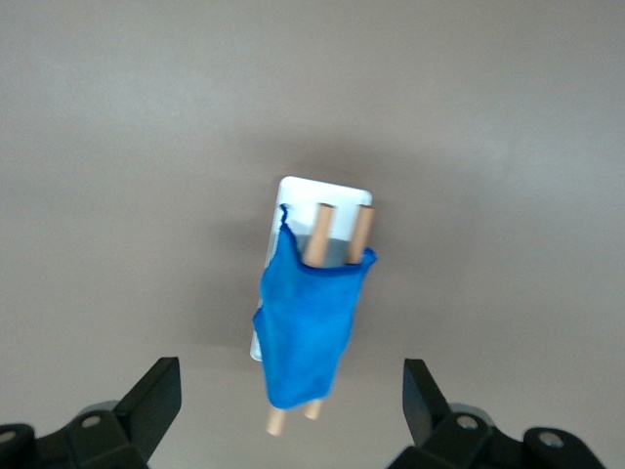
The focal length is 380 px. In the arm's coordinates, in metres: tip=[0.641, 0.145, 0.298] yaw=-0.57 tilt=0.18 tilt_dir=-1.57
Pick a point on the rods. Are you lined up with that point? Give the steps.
Rods: at (317, 234)
Going straight down, the gripper lands at: (283, 252)
Gap right in the picture: about 0.030 m
Gap up in the picture: about 0.026 m
Picture right, in the arm's axes = (cos(yaw), sin(yaw)) = (cos(-0.57), sin(-0.57)) = (0.842, -0.540)
Picture up, in the arm's axes = (-sin(yaw), cos(yaw)) = (0.540, 0.842)
Move = gap right * picture right + gap up * picture up = 0.030 * (0.842, -0.540) + 0.026 * (0.540, 0.842) = (0.039, 0.006) m
New position = tip + move = (0.641, 0.145) + (0.039, 0.006) = (0.680, 0.151) m
Distance to move = sqrt(0.039^2 + 0.006^2) = 0.039 m
Lined up (within 0.02 m)? 0.039 >= 0.02, so no
